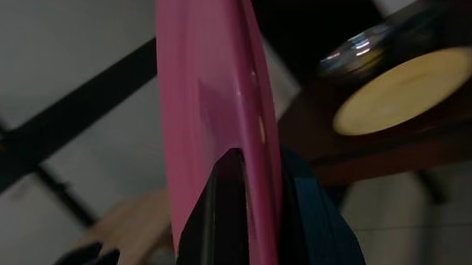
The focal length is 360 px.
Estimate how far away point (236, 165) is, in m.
0.079
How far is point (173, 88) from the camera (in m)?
0.199
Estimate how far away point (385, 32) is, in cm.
70.3
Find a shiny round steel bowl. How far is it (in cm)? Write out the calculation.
Pixel: (356, 59)
Edges: (332, 77), (387, 36)
Span in pixels = √((387 - 332)² + (77 - 36)²) = 69 px
Actual span ≈ 13.2 cm
Distance from the camera = focal length · actual span / span in pixels = 360 · 13.2 / 69 = 68.9 cm
